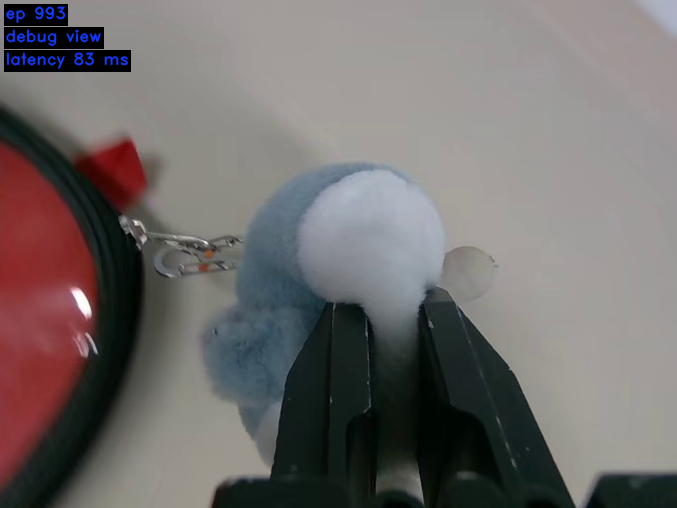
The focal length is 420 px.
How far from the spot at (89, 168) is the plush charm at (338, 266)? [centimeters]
It's about 12.8 cm.

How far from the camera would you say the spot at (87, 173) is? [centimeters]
15.6 cm, roughly.

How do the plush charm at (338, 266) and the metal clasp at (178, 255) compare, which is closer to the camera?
That would be the plush charm.

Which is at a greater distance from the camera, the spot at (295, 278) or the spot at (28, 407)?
The spot at (28, 407), by depth.

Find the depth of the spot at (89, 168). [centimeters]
About 15.7 cm from the camera.

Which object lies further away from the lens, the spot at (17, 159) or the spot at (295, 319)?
The spot at (17, 159), by depth.

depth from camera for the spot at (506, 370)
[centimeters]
That's 6.7 cm.

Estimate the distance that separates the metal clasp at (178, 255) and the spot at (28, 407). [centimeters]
approx 7.0 cm

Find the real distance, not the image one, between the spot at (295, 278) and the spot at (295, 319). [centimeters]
Around 0.9 cm.

